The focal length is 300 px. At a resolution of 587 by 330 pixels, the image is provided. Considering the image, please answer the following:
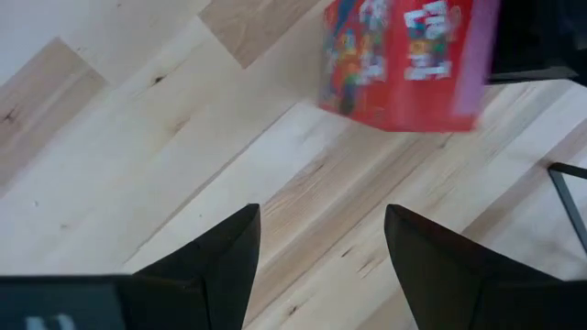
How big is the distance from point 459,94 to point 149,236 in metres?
0.23

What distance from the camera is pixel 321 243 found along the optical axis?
272 mm

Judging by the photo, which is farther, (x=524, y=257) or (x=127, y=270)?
(x=524, y=257)

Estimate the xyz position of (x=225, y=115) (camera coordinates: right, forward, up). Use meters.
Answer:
(-0.052, 0.219, 0.039)

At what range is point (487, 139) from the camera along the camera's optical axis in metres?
0.29

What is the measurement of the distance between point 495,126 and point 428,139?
7.5 centimetres

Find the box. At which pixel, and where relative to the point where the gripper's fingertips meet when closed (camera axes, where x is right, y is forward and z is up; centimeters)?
[403, 63], offset (3.8, 2.4, 6.6)

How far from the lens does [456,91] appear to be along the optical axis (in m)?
0.14

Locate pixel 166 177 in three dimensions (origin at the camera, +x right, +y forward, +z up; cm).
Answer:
(-9.7, 22.1, -0.7)

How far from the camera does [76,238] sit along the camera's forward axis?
8.53 inches

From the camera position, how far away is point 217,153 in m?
0.23

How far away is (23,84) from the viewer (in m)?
0.18

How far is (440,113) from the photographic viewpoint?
0.457 ft

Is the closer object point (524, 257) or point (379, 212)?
point (379, 212)

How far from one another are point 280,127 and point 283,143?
0.01 metres

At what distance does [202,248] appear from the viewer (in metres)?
0.07

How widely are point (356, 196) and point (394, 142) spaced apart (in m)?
0.06
